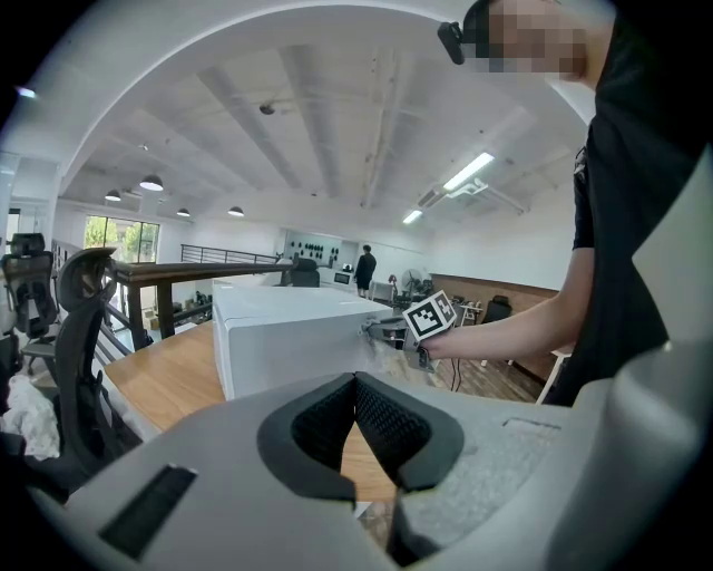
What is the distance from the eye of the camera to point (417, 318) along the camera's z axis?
0.307m

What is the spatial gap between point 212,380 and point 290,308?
343mm

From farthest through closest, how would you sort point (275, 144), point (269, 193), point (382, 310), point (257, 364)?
point (269, 193)
point (275, 144)
point (382, 310)
point (257, 364)

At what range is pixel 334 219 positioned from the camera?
5.376m

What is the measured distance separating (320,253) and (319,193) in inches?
82.37

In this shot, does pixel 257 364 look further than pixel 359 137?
No

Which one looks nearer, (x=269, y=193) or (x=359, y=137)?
(x=359, y=137)

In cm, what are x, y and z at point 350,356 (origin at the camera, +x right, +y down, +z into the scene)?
(-1.4, 18.2, 43.0)

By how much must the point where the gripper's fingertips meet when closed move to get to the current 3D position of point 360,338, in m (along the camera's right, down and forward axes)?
(0.004, 0.084, 0.337)

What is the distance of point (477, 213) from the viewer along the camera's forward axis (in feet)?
11.993

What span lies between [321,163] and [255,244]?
3584 millimetres

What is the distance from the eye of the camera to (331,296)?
1.888ft

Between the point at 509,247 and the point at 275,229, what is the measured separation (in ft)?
21.535

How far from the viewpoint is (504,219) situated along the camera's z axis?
9.297 ft

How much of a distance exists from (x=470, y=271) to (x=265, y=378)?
15.356 ft

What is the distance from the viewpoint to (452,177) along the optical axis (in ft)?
7.390

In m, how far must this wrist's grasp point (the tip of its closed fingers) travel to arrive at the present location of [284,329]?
0.208

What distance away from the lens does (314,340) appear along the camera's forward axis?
32.7 cm

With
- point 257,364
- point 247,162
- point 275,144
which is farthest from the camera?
point 247,162

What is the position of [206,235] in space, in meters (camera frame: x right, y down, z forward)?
(-5.633, -1.968, 5.014)

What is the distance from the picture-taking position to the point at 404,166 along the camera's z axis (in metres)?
3.162

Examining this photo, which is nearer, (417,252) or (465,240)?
(465,240)

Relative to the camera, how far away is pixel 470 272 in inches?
147.87

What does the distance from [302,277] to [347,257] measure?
3.639 metres

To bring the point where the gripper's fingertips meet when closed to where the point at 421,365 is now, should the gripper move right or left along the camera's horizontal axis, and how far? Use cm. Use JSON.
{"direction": "right", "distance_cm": 13.7}

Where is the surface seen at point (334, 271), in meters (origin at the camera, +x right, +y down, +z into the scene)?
(-0.363, -0.281, 2.887)

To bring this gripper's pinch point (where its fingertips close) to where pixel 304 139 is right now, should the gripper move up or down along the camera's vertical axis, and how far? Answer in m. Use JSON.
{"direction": "up", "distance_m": 3.243}
